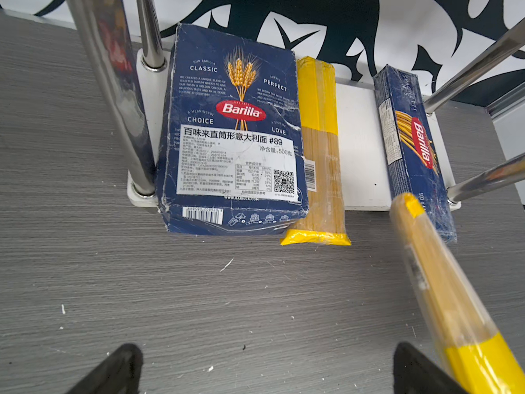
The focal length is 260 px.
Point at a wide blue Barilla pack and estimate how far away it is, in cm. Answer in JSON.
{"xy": [231, 179], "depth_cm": 24.6}
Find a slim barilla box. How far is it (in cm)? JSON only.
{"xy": [414, 167], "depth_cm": 37.7}
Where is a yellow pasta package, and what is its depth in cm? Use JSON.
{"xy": [322, 226], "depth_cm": 30.5}
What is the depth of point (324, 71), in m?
0.394
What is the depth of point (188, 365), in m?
0.309
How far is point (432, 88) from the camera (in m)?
0.642
